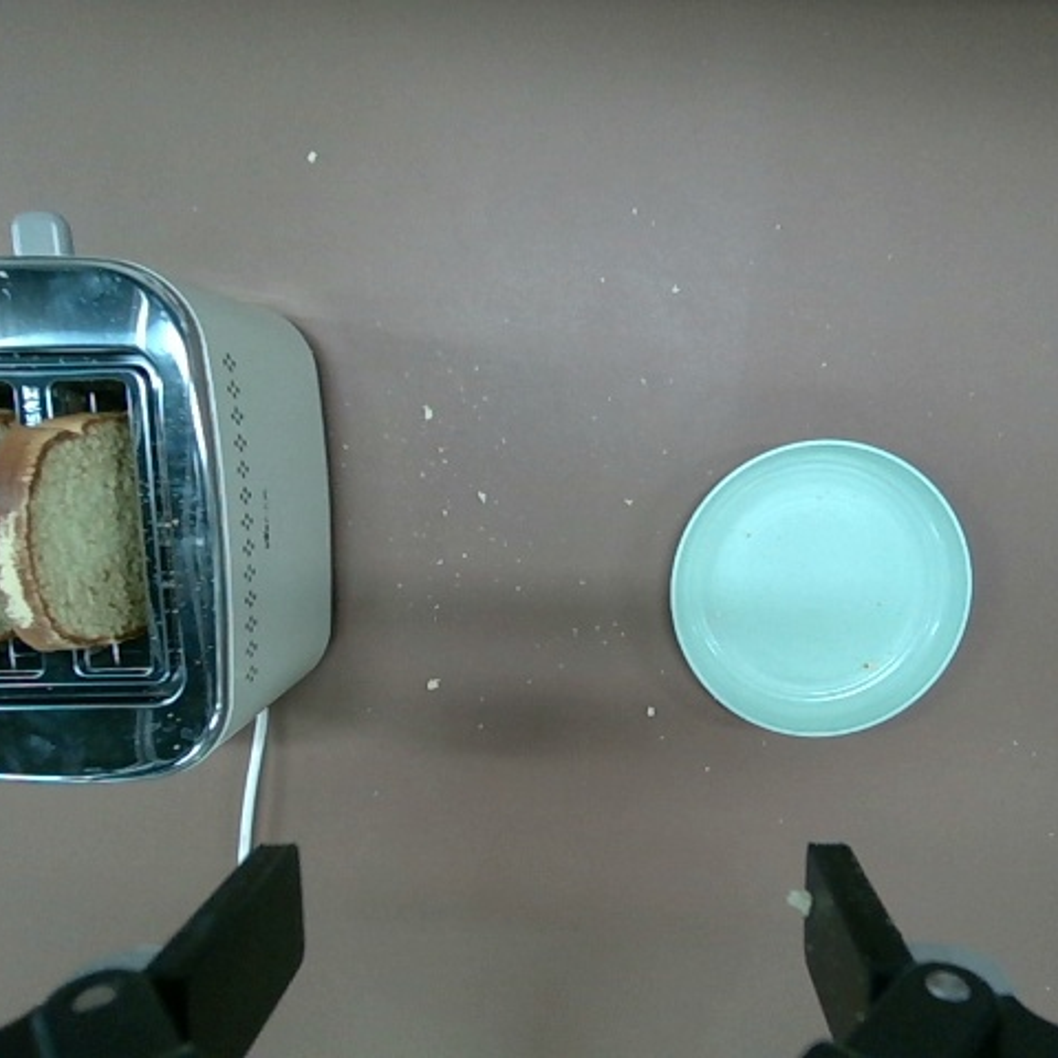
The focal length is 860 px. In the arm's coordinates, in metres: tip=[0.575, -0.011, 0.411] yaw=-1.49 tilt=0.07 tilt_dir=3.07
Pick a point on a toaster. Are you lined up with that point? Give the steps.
Toaster: at (261, 530)
Going straight down, the gripper lands at: (602, 535)
Error right in the picture ≈ -0.175 m
Error up in the picture ≈ 0.025 m
Picture right, in the arm's axes = (cos(yaw), sin(yaw)) = (cos(-1.49), sin(-1.49)) = (0.081, -0.997)
Picture up, in the arm's axes = (-sin(yaw), cos(yaw)) = (0.997, 0.081)
Move = error right * picture right + error up * picture up = -0.175 * (0.081, -0.997) + 0.025 * (0.997, 0.081) = (0.011, 0.176) m
Target = tip + move = (0.575, -0.011) + (0.011, 0.176) = (0.586, 0.165) m
Length of the move = sqrt(0.011^2 + 0.176^2) = 0.176 m
Lined up (within 0.02 m)? 0.176 >= 0.02, so no
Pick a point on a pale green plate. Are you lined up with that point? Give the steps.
Pale green plate: at (821, 589)
Going straight down, the gripper lands at: (602, 535)
Error right in the picture ≈ 0.145 m
Error up in the picture ≈ -0.039 m
Picture right, in the arm's axes = (cos(yaw), sin(yaw)) = (cos(-1.49), sin(-1.49)) = (0.081, -0.997)
Picture up, in the arm's axes = (-sin(yaw), cos(yaw)) = (0.997, 0.081)
Move = error right * picture right + error up * picture up = 0.145 * (0.081, -0.997) + (-0.039) * (0.997, 0.081) = (-0.027, -0.148) m
Target = tip + move = (0.575, -0.011) + (-0.027, -0.148) = (0.548, -0.159) m
Length of the move = sqrt((-0.027)^2 + (-0.148)^2) = 0.150 m
Lined up (within 0.02 m)? 0.150 >= 0.02, so no
